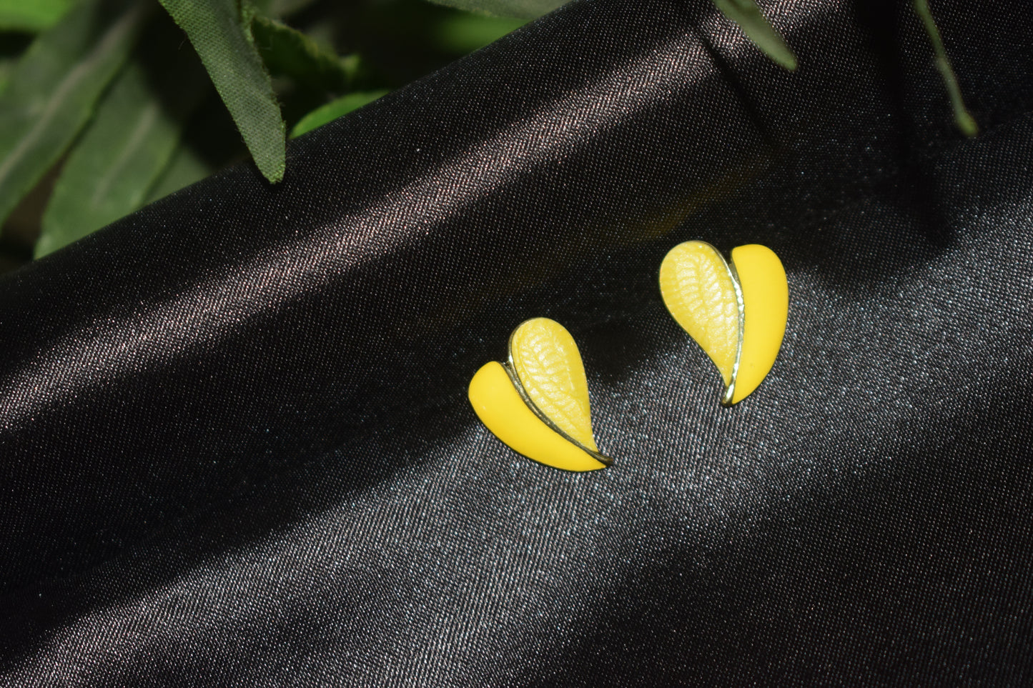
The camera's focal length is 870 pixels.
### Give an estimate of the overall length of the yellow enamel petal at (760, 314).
Approximately 0.021 metres

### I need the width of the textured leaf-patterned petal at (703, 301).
Approximately 0.010 metres

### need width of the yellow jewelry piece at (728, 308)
Approximately 0.016 metres

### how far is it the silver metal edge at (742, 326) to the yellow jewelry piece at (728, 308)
Approximately 0.003 metres

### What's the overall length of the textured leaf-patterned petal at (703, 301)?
Approximately 0.021 metres

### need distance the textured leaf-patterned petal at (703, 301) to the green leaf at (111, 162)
Approximately 0.094 metres

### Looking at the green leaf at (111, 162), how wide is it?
Approximately 0.013 metres

